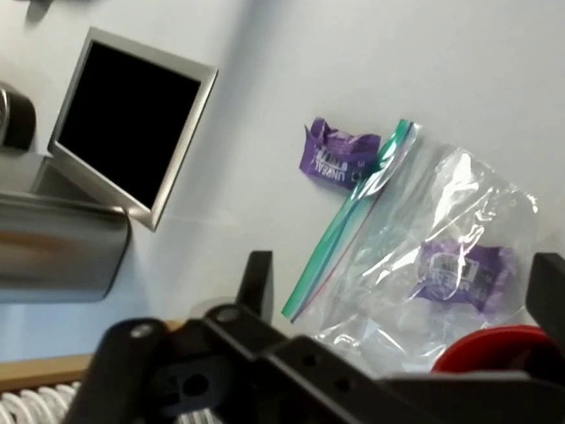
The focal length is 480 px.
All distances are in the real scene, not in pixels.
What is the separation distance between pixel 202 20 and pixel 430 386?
20.17 inches

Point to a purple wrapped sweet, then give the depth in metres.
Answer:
[462, 273], 0.294 metres

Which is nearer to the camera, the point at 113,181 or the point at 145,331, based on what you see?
the point at 145,331

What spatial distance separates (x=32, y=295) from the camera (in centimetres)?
49.8

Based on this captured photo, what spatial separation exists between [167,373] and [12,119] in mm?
724

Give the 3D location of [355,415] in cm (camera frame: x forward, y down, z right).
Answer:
(7.5, 3.2, 1.2)

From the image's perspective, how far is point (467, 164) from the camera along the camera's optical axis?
32.2cm

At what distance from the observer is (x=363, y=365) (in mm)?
347

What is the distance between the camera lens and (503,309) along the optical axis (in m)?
0.29

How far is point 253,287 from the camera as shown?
13.2cm

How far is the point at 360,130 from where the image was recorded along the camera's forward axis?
0.38 m

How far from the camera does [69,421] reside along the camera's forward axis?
0.09 metres

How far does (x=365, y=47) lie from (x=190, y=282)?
0.28m

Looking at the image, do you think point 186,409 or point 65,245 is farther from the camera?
point 65,245

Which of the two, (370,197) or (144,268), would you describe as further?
(144,268)

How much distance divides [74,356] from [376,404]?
11.79 inches

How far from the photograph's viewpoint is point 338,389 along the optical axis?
0.08 metres

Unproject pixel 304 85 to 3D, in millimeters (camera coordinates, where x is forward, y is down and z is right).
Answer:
(425, -113, 20)

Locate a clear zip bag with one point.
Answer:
(358, 244)
